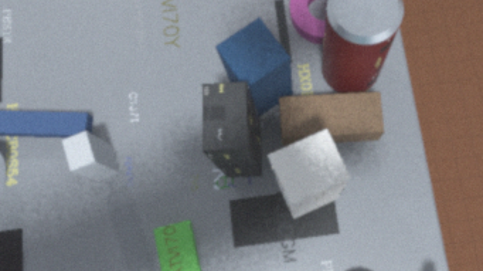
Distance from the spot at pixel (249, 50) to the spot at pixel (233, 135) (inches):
3.1 inches
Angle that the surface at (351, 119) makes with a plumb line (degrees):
90°
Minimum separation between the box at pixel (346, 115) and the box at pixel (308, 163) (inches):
0.6 inches
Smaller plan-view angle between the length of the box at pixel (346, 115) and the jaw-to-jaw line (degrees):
3°
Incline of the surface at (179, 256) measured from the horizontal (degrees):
0°
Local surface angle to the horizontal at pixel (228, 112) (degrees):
0°
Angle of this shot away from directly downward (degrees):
14°
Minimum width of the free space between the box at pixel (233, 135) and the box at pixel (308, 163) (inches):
0.5 inches
